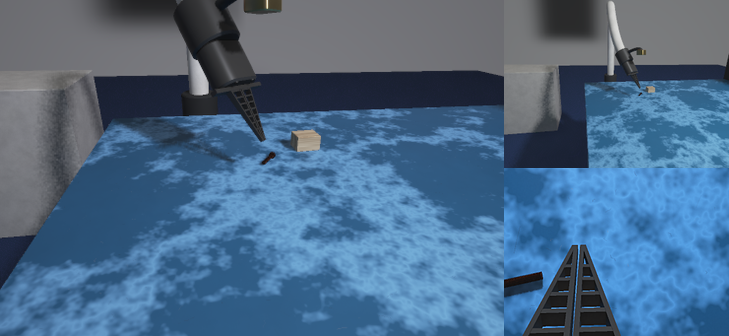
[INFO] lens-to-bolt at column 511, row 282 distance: 194 mm
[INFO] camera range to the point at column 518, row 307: 201 mm
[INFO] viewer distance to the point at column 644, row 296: 211 mm
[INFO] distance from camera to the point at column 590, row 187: 208 mm
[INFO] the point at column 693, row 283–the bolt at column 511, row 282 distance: 126 mm
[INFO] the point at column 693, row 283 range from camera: 215 mm
